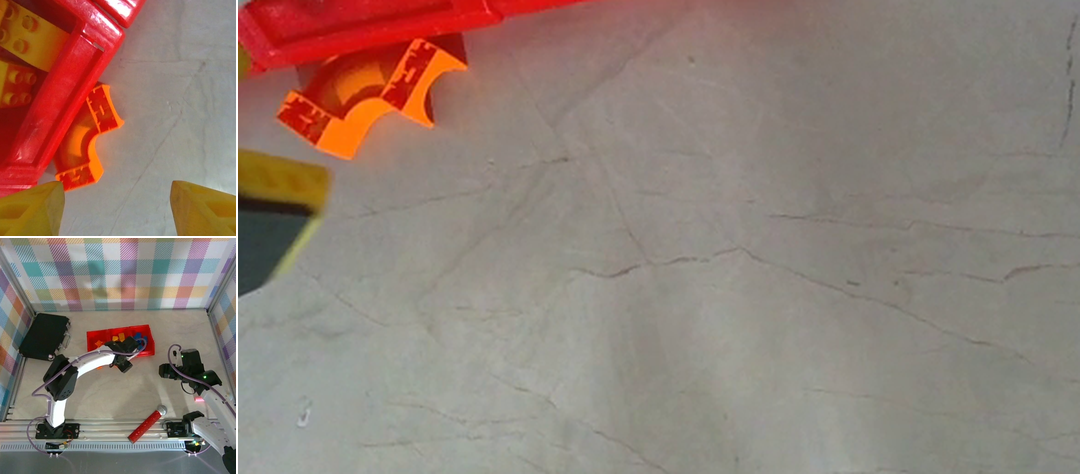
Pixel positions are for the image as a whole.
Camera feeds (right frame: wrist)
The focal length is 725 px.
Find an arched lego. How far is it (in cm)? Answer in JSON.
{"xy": [369, 101], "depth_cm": 30.8}
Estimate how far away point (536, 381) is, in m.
0.276
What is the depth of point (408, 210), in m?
0.309
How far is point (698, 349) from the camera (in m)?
0.259
